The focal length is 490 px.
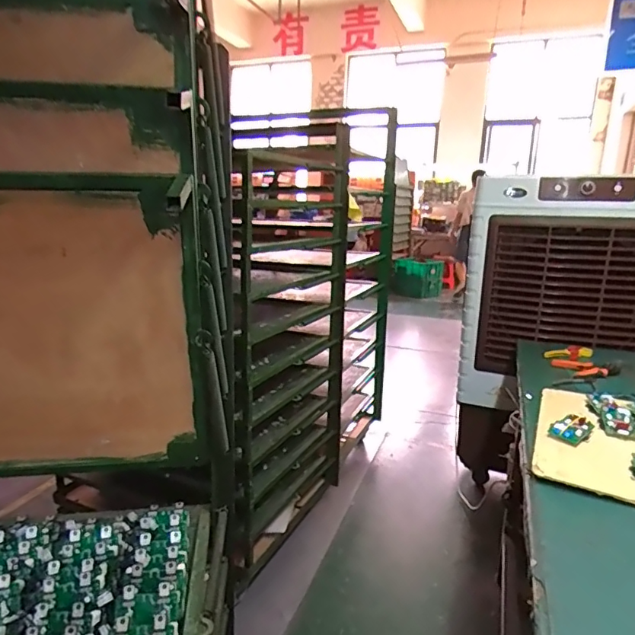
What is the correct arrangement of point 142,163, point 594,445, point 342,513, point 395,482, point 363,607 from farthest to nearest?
point 395,482 → point 342,513 → point 363,607 → point 594,445 → point 142,163

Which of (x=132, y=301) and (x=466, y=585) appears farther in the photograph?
(x=466, y=585)

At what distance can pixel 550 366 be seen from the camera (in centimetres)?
149.5

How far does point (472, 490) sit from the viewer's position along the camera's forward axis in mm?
2138

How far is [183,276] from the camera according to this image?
0.771 meters

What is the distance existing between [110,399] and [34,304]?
0.654ft

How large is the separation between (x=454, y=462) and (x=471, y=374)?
0.550 metres

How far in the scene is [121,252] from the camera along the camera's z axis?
0.749 meters

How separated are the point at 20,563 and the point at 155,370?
344 mm

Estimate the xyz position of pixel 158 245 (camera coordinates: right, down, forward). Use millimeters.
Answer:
(-244, -110, 744)

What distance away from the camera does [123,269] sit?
2.479ft

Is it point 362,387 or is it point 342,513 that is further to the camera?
point 362,387

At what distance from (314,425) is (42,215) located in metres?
1.295

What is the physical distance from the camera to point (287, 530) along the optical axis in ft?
5.418

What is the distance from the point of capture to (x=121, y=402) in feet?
2.764

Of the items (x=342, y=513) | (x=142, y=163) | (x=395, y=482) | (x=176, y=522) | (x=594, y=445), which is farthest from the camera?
(x=395, y=482)

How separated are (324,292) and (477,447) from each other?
3.019ft

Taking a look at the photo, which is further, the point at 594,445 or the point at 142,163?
the point at 594,445

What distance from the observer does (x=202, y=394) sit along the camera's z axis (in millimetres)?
875

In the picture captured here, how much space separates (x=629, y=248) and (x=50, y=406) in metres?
1.780

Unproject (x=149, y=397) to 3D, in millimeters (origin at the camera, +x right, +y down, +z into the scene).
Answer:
(-293, 139, 844)

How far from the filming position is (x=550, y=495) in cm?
84.5

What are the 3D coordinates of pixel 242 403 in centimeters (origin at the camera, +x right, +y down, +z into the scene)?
(-21.8, 25.1, 140.5)
